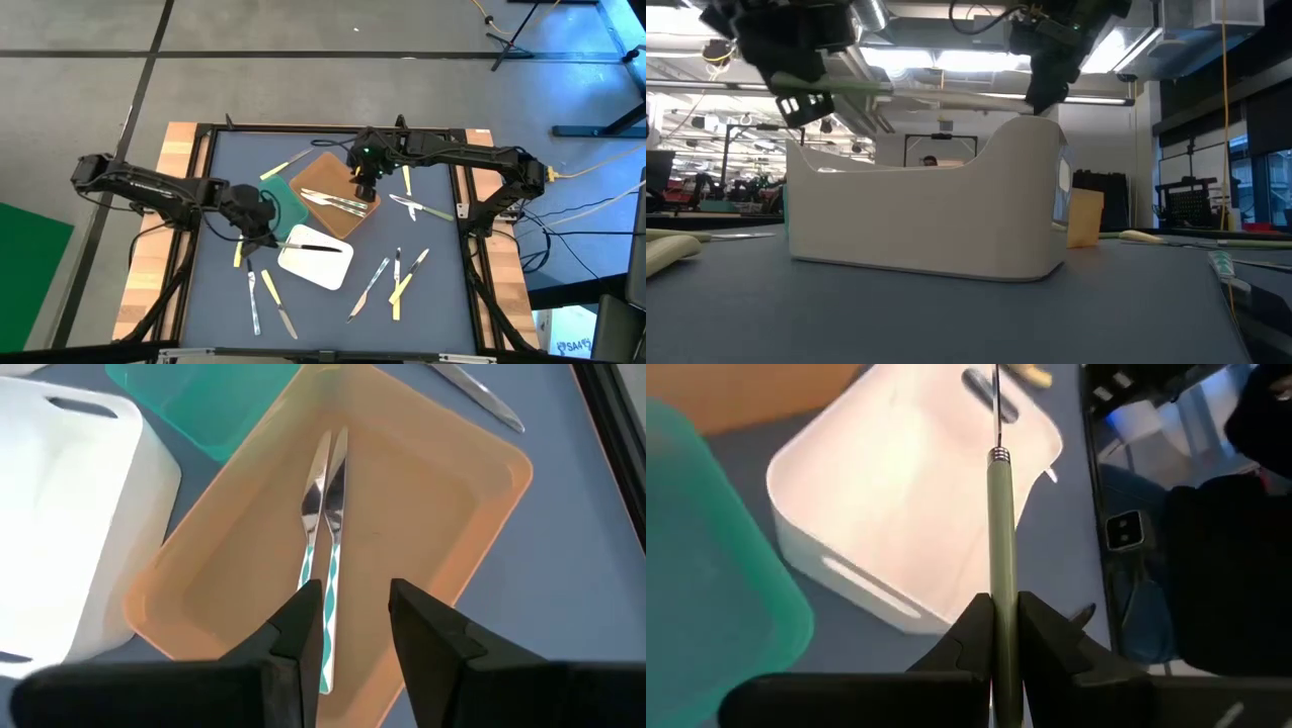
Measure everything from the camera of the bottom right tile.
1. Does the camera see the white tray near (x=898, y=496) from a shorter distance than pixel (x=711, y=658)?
Nope.
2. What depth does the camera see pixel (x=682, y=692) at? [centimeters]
16.3
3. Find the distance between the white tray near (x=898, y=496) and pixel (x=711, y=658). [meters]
0.156
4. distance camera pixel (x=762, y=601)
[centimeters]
19.2
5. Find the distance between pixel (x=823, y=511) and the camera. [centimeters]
22.4
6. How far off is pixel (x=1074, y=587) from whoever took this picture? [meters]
0.353
